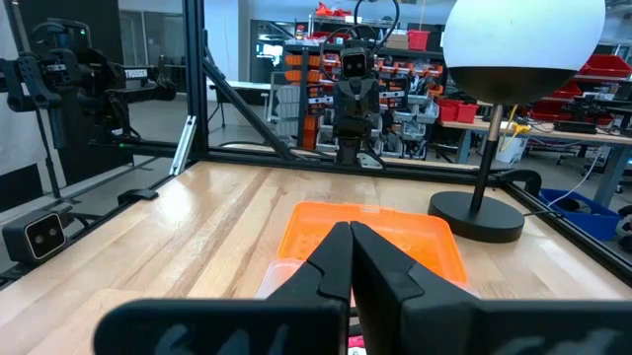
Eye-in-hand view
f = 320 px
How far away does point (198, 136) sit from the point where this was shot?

75.9 cm, roughly.

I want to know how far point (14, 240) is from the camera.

I'd say 34.6 cm.

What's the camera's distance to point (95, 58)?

The depth is 63.2 cm.

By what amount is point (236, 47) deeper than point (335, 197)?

Something like 401.7 cm.

